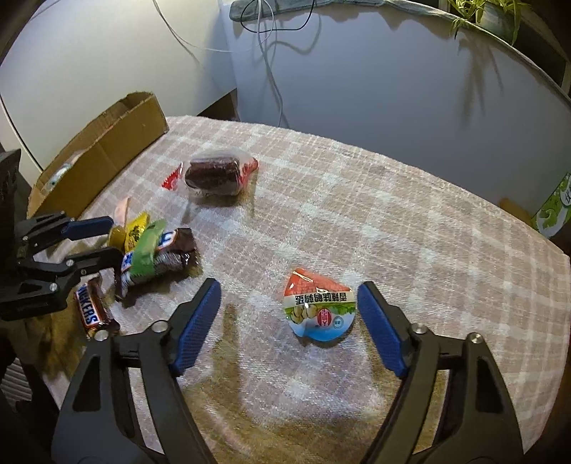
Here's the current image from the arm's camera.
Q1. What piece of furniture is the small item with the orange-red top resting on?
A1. It is resting on a table with a light, wood-grained surface.

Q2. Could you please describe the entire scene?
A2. A light wood-grained table stands against a plain grey surface, with black gripper fingers reaching in from the bottom of the view. Several small, colourful packaged items lie on the table, mostly towards the left, near an open cardboard box. Another black mechanical device is visible at the left edge, and some greenery appears at the upper right.

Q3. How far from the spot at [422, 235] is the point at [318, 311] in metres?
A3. 0.101 metres

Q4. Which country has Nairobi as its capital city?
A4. Kenya

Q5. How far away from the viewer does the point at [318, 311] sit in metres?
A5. 0.110 metres

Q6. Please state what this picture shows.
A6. The picture shows a black gripper above a light wooden table on which several small packaged items and a cardboard box are placed.

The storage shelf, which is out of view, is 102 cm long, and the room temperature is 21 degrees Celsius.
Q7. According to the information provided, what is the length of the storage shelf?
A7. 102 cm

